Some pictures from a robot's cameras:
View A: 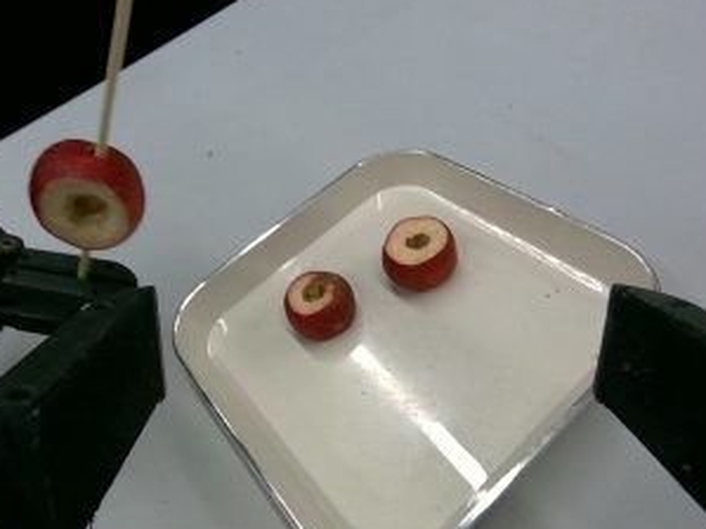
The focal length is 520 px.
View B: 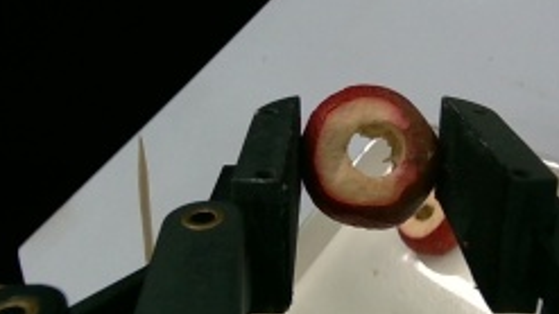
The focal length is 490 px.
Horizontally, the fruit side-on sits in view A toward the left.
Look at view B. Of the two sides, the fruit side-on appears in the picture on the right.
